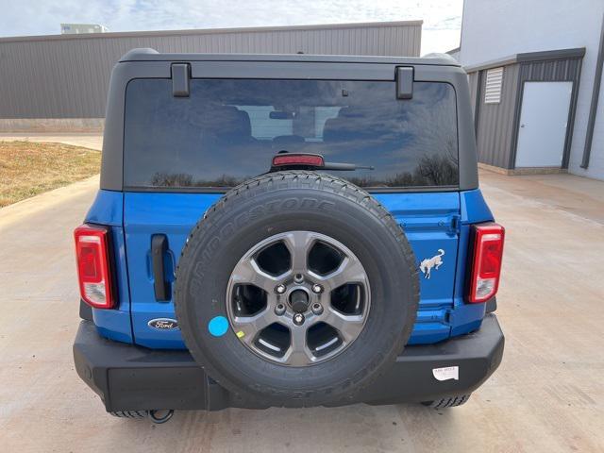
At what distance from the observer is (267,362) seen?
1757 mm

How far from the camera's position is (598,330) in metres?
3.69

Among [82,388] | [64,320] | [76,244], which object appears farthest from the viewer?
[64,320]

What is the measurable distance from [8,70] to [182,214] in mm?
33359

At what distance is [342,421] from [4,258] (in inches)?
191

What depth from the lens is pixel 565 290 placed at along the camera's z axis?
4.50 meters

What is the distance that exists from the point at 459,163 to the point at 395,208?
0.38 m

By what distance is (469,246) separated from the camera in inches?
80.4

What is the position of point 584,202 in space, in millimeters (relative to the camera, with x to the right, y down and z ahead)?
(5496, -468, 8648)

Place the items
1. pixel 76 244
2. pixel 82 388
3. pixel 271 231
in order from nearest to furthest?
pixel 271 231, pixel 76 244, pixel 82 388

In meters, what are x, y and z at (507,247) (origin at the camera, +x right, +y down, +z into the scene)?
(2.70, 0.28, 5.86)

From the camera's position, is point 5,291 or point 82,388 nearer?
point 82,388

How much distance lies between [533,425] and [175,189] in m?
2.38

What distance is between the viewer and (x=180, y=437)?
2.45 meters

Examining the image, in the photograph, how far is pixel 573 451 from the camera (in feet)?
7.72

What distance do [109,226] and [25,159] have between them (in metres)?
13.8

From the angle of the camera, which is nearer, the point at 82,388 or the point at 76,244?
the point at 76,244

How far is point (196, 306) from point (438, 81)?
1.42 meters

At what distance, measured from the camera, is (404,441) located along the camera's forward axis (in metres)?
2.43

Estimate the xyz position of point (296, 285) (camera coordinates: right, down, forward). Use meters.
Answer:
(-0.02, 0.23, 1.71)

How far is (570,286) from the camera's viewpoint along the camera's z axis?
460cm

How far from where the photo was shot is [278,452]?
2330mm

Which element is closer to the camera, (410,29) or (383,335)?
(383,335)
